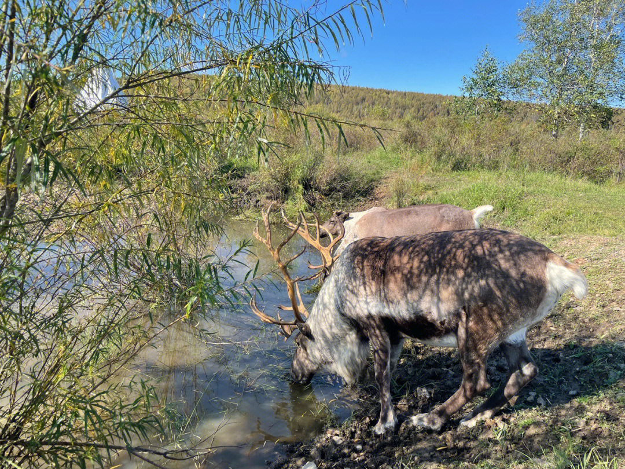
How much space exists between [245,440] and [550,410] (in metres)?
2.57

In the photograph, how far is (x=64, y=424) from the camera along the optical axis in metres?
2.29

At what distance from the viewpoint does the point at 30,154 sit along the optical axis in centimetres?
205

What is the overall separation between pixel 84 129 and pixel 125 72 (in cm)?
53

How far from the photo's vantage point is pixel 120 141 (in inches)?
108

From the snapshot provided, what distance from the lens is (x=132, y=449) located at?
2.38m

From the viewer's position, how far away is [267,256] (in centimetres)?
869

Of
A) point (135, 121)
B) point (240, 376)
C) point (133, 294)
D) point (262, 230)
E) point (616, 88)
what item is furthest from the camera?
point (616, 88)

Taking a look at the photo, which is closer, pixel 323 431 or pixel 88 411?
pixel 88 411

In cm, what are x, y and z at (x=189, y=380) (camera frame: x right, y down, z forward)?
(-140, 167, 447)

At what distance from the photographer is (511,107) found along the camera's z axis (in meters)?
18.4

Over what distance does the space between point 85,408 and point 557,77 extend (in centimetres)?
1836

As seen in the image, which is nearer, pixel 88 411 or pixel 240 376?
pixel 88 411

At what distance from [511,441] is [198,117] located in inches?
135

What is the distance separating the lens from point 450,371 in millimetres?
4094

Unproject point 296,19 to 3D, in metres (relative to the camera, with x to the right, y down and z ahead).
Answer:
(-0.10, -1.32, 2.41)

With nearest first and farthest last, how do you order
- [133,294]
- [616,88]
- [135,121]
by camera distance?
[135,121], [133,294], [616,88]

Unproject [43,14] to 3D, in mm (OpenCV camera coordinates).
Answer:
(-1399, -1141, 2037)

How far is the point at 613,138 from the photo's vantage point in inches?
503

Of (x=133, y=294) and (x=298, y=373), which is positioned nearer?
(x=133, y=294)

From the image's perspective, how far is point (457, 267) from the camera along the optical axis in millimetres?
3025

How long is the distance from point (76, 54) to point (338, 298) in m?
2.69

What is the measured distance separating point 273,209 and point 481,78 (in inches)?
522
